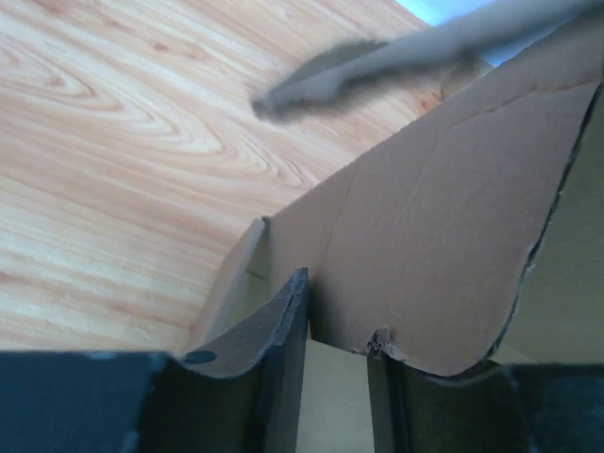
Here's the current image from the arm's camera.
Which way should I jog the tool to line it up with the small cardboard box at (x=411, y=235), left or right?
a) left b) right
b

